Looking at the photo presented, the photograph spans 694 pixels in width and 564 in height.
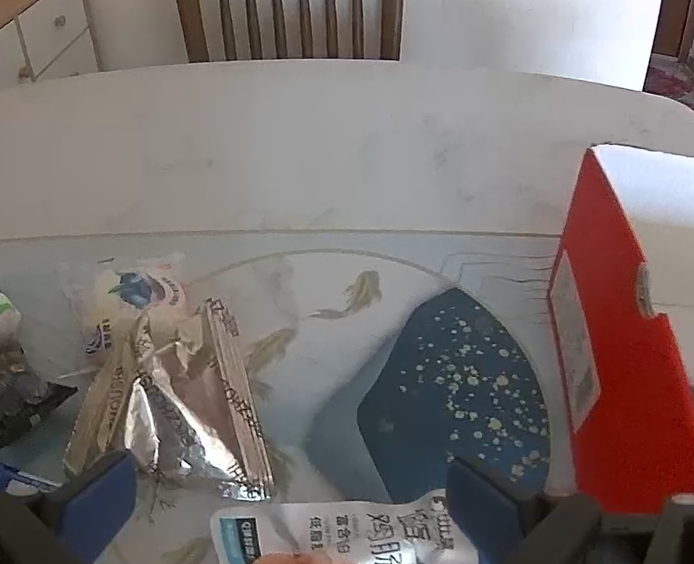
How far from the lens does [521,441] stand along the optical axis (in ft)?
0.941

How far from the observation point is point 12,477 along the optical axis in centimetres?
24.7

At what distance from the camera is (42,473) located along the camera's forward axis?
26.5 cm

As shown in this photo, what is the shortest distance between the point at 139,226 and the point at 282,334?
0.155 meters

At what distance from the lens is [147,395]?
9.58 inches

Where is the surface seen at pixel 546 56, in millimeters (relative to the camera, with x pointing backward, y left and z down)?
(-1236, -466, -523)

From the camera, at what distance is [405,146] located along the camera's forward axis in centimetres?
49.1

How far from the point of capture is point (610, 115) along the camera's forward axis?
1.816 ft

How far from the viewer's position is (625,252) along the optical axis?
0.240 metres

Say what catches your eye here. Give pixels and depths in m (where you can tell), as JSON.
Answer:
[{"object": "red box", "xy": [633, 385], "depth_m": 0.217}, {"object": "crumpled silver foil bag", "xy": [172, 409], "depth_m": 0.246}, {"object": "glass mat", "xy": [385, 267]}, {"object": "clear-wrapped blueberry bun", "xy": [129, 294]}, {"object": "chicken sausage pouch", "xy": [346, 562], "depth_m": 0.223}, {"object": "wooden chair", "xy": [291, 3], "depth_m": 1.130}]

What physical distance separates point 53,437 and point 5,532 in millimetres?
244

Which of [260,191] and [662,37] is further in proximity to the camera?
[662,37]

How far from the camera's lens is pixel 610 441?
0.766ft

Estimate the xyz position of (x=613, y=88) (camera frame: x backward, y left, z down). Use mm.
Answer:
(-605, -310, -225)

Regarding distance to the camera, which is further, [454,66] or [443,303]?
[454,66]

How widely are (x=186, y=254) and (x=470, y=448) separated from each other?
0.227m

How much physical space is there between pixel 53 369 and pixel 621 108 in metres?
0.589
